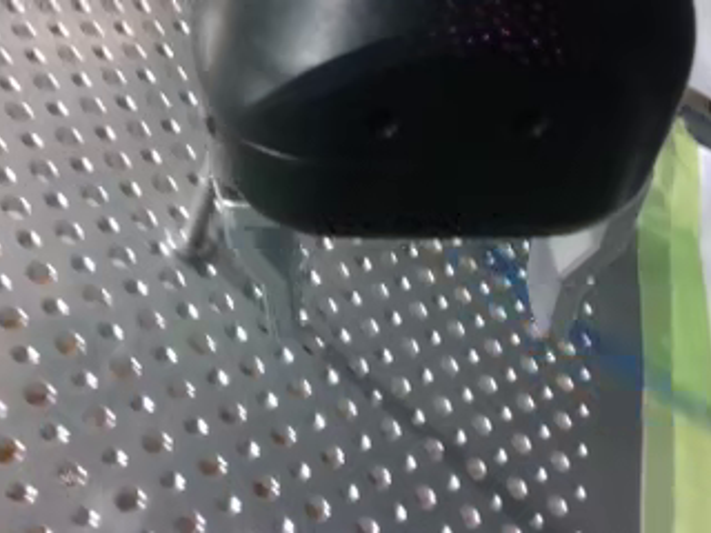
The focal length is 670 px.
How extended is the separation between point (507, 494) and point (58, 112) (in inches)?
9.51

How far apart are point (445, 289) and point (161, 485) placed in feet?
0.505

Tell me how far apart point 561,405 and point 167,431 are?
0.580 ft

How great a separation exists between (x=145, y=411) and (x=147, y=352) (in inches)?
0.88

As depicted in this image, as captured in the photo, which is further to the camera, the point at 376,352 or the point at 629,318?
the point at 629,318

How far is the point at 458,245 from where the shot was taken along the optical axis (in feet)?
1.097

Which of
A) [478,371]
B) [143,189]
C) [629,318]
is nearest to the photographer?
[143,189]

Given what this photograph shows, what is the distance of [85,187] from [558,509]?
9.17 inches

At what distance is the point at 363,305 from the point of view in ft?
0.956

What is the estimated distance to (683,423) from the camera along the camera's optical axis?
1.096 ft

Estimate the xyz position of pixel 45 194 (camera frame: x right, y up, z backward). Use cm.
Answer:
(-11.7, 2.7, -25.8)

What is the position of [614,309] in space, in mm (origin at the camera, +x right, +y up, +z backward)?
(137, -23, -356)

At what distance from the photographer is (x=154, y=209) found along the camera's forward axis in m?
0.274

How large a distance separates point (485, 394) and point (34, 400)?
17.8 cm

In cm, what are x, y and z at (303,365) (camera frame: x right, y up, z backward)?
(-2.1, -3.9, -26.6)

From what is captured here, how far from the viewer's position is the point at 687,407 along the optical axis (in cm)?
34.1

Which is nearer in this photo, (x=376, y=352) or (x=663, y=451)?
(x=376, y=352)

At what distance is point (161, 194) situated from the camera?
279 millimetres

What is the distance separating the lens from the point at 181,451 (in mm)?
230

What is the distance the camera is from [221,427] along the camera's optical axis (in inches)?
9.43

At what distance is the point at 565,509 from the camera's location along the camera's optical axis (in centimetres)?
28.1

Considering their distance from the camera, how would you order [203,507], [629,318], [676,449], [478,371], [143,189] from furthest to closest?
[629,318] → [676,449] → [478,371] → [143,189] → [203,507]

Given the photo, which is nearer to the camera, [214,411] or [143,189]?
[214,411]
